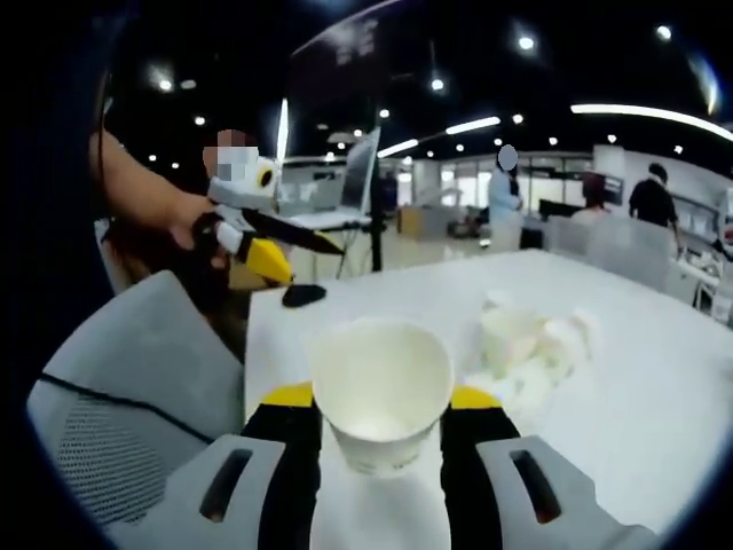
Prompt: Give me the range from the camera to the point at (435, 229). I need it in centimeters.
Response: 545.5 cm.

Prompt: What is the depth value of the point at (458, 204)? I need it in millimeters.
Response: 5540 mm.

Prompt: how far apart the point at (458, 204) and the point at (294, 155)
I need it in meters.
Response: 4.376 m.

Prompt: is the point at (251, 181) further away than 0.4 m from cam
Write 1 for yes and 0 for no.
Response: 0

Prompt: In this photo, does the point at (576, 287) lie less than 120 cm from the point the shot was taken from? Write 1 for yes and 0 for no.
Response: 1

